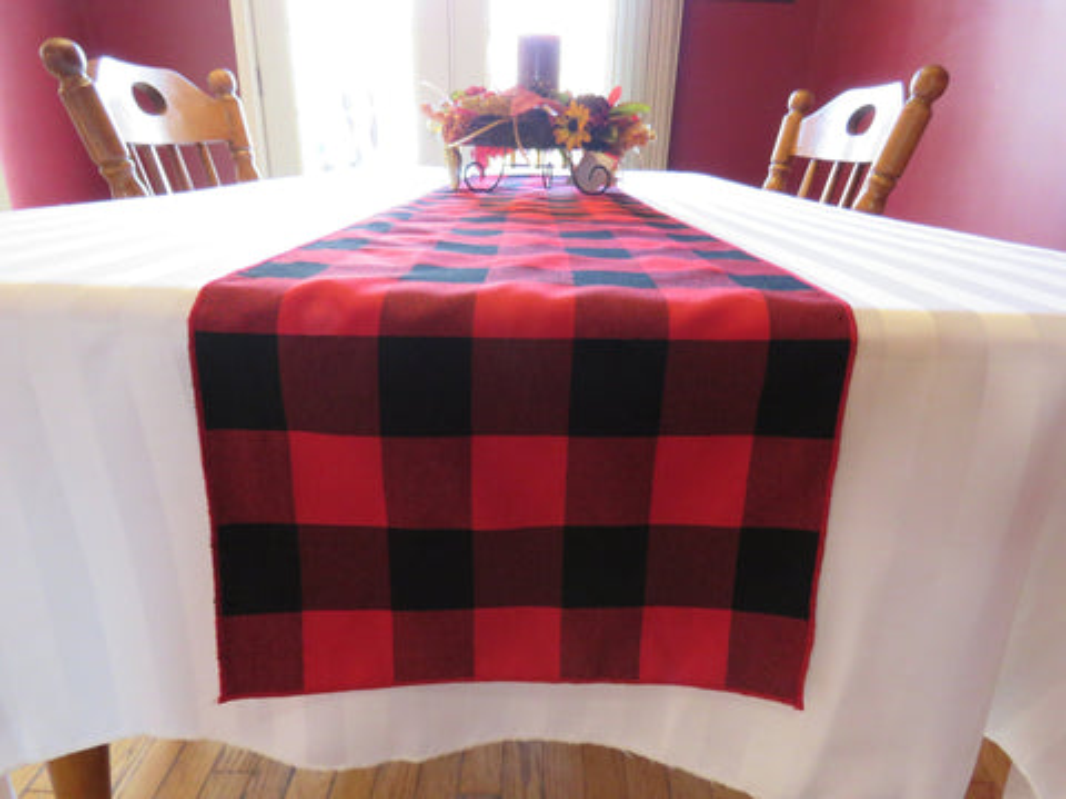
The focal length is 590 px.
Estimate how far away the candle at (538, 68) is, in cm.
107.3
